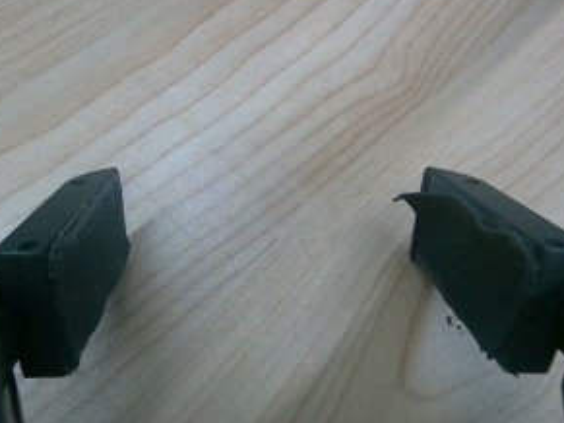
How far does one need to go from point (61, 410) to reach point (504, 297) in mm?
90

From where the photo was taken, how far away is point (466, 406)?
97 millimetres

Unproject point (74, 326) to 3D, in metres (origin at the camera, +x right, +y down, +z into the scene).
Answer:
(-0.035, 0.019, 0.067)

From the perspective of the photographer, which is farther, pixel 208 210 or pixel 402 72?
pixel 402 72

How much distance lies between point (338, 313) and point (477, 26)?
0.360 ft

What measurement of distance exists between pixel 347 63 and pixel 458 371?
9.2 cm

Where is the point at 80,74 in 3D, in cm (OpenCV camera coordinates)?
(-6.2, -4.2, 12.3)

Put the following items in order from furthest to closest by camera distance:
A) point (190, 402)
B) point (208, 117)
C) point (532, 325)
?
point (208, 117) → point (190, 402) → point (532, 325)

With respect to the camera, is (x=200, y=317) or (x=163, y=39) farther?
(x=163, y=39)

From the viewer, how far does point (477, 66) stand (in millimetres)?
139

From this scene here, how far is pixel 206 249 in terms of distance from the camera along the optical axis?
0.345 ft

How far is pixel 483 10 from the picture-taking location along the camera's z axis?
0.489 feet

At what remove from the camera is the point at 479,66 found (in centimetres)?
13.9

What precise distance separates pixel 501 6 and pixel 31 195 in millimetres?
162

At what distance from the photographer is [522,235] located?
0.224 feet

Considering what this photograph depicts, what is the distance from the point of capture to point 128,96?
0.399ft

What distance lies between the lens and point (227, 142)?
0.118m

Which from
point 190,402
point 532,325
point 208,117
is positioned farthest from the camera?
point 208,117

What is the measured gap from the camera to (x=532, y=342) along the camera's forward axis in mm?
70

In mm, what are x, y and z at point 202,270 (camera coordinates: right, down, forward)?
(-20, 15, 103)

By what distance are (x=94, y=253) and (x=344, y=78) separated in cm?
9.2

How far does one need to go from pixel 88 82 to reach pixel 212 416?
0.327ft

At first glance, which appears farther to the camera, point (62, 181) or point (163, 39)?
point (163, 39)
